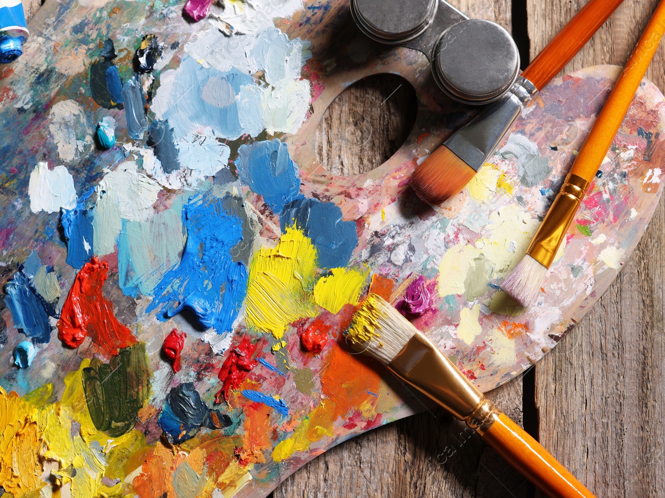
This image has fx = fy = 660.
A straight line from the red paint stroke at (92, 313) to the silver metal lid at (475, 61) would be 0.208 meters long.
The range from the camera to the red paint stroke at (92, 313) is 0.307 meters.
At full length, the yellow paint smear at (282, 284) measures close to 0.050 meters.
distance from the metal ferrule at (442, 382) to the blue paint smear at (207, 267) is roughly 0.118 meters
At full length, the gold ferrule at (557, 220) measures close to 0.043 meters.
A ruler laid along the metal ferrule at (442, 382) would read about 0.052 meters.
